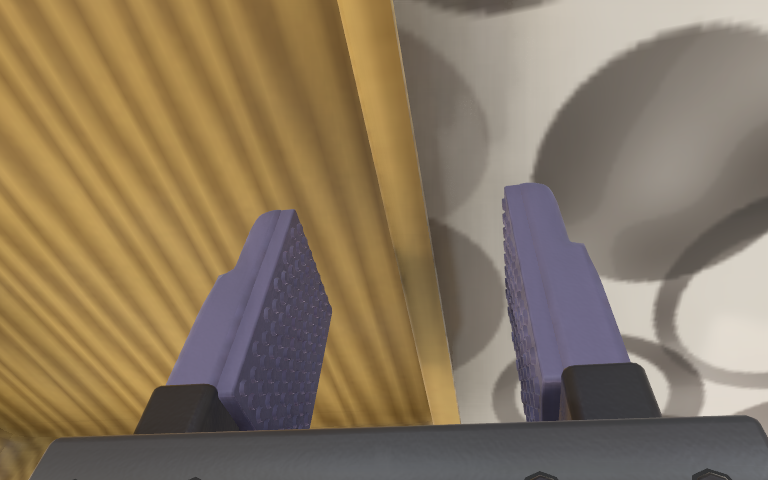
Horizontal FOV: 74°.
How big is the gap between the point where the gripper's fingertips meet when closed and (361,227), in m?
0.047

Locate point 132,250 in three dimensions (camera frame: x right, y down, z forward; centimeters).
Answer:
(-9.4, 0.4, 19.0)

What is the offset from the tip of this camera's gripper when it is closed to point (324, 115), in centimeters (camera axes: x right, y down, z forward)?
(-2.4, -4.1, 1.8)

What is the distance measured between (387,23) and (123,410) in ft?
0.845

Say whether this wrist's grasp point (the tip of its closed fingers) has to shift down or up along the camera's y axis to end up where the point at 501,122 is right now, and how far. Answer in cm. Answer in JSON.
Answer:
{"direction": "up", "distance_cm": 3.9}

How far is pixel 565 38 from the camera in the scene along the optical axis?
134 millimetres

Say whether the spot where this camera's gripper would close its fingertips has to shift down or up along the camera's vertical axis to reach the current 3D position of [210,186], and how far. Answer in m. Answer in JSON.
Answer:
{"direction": "up", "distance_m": 0.022}

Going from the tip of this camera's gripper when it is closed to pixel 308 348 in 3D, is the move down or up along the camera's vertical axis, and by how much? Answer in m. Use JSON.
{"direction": "down", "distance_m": 0.022}

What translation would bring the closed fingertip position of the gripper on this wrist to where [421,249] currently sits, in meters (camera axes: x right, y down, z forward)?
(0.003, -0.002, -0.012)

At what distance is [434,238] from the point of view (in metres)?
0.181

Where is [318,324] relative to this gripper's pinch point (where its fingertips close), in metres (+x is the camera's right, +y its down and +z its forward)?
(-0.023, 0.018, 0.001)

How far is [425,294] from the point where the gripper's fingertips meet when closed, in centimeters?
1.1

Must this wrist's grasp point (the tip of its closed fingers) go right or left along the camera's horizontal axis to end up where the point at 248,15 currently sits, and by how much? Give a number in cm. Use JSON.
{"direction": "left", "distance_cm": 4.1}

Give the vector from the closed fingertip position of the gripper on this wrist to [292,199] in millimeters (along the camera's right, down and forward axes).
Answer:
(-37, -18, 38)

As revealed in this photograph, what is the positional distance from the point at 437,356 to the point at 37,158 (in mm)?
143

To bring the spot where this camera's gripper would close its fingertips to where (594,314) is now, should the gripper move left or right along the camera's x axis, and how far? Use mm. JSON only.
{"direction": "right", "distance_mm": 28}

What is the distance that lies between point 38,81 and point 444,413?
158mm

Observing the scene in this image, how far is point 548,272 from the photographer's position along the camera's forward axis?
9.1cm

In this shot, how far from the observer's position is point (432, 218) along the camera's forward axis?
0.576ft

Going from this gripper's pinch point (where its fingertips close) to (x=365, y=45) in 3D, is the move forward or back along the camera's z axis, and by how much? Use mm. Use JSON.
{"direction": "back", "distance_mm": 42}
